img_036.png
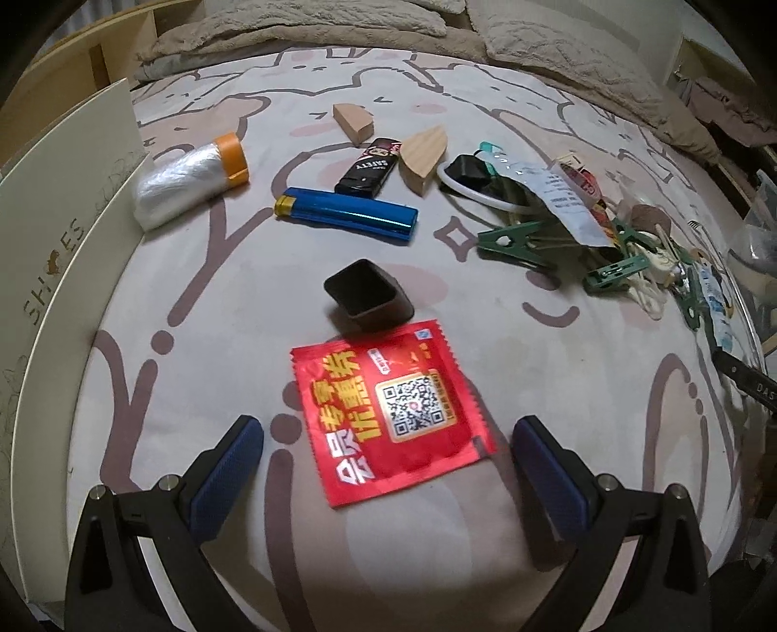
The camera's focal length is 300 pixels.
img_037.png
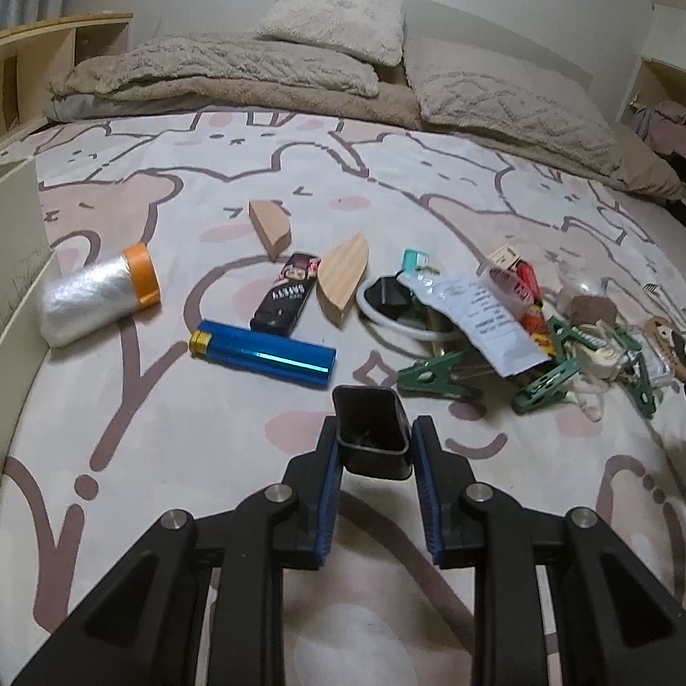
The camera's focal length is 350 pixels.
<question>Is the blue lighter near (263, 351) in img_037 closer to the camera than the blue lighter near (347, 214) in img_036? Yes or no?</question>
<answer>no</answer>
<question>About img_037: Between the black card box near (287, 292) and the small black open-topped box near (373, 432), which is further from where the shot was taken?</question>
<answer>the black card box</answer>
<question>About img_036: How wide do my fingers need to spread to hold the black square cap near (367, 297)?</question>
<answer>1.3 inches</answer>
